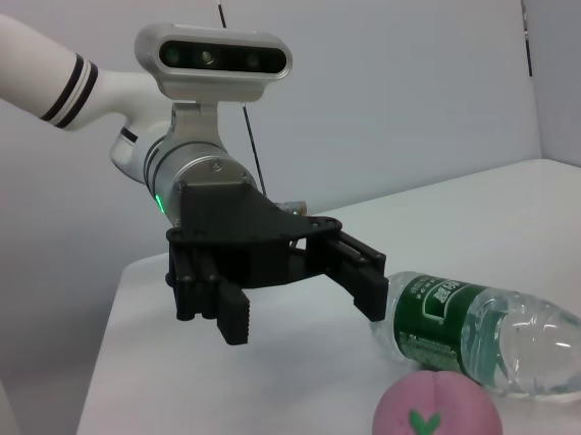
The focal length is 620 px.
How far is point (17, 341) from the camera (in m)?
0.807
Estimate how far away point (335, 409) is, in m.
0.402
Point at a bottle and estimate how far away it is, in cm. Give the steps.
Location: (515, 342)
Opposite edges: (500, 390), (530, 295)
Size in pixels = √((530 − 500)² + (390 − 295)²) = 100 px
Actual size ≈ 5.9 cm
Distance from the camera = focal length × actual size ÷ size in pixels = 620 × 5.9 ÷ 100 = 36.6 cm
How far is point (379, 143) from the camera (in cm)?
84.5
